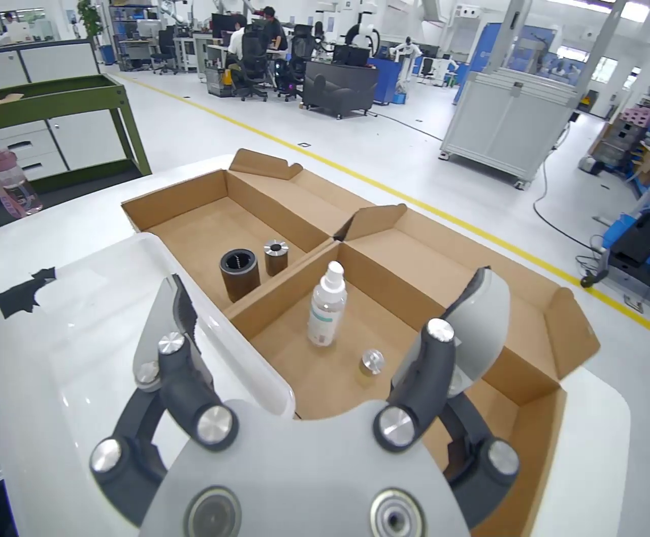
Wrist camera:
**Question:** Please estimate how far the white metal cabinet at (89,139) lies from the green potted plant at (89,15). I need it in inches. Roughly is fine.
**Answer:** 193

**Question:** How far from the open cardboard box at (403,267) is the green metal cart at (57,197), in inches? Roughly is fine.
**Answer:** 46

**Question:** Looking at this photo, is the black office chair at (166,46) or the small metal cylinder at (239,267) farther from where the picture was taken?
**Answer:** black office chair

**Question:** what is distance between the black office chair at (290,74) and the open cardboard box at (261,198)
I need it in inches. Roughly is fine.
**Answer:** 172

